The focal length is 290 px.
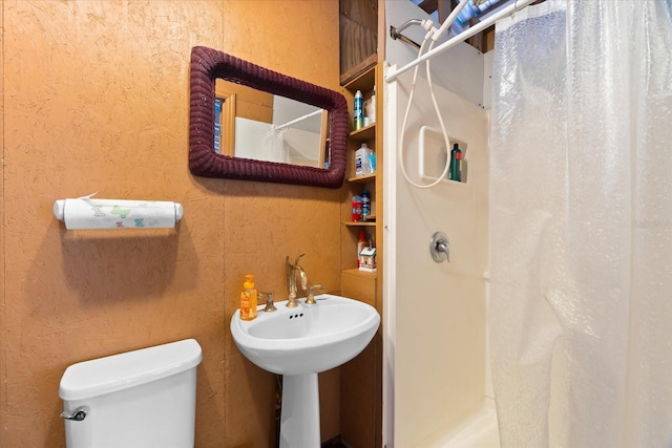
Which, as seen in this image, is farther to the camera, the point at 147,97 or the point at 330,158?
the point at 330,158

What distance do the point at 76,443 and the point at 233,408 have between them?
1.71 ft

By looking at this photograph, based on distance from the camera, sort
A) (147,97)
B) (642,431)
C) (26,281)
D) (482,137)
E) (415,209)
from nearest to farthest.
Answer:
(642,431) → (26,281) → (147,97) → (415,209) → (482,137)

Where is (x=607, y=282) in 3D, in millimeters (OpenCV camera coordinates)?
(603, 131, 651)

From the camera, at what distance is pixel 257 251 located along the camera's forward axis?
1229mm

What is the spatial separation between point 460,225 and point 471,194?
19 centimetres

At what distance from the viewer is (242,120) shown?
1185mm

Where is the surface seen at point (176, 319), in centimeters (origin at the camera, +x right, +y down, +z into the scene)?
(-58, 35, 106)

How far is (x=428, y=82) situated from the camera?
4.03 ft

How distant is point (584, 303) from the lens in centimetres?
68

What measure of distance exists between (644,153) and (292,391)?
124 centimetres

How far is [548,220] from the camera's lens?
79 centimetres

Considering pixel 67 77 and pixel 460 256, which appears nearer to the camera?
pixel 67 77

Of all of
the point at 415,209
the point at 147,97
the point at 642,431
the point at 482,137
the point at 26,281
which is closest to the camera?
the point at 642,431

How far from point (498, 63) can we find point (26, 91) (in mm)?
1351

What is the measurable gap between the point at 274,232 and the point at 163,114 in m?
0.59

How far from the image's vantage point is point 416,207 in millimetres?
1295

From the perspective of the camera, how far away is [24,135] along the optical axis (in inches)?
33.0

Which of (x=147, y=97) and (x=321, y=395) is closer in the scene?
(x=147, y=97)

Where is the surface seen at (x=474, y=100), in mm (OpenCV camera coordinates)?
(763, -685, 1620)

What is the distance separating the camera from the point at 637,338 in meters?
0.66

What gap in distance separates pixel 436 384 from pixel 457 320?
1.07 feet

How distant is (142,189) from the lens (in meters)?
1.00
